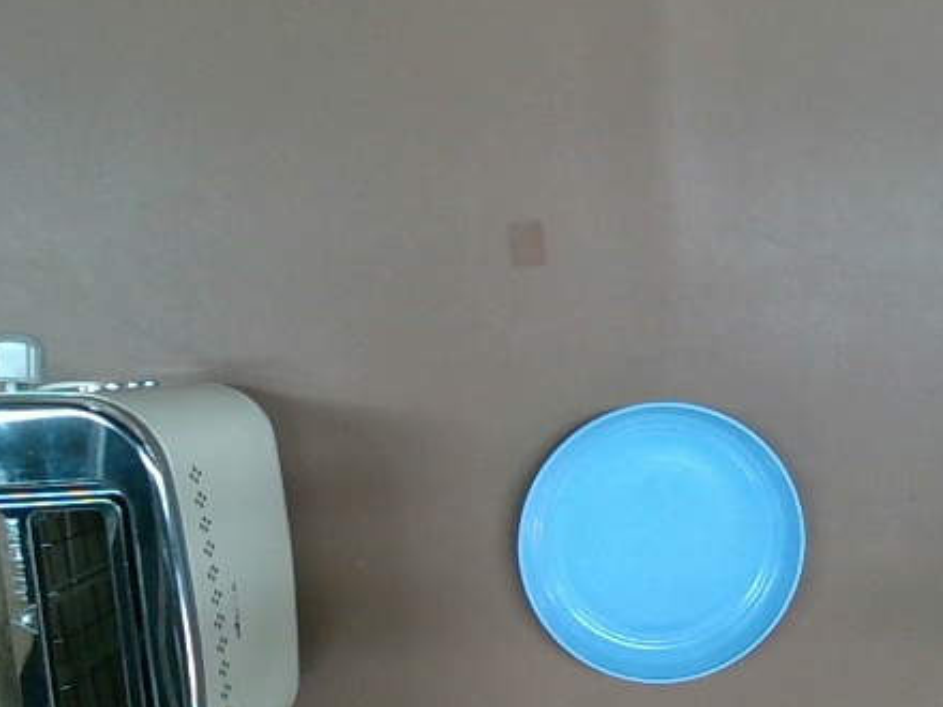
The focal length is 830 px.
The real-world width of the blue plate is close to 7.8 in.
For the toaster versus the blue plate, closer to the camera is the toaster.
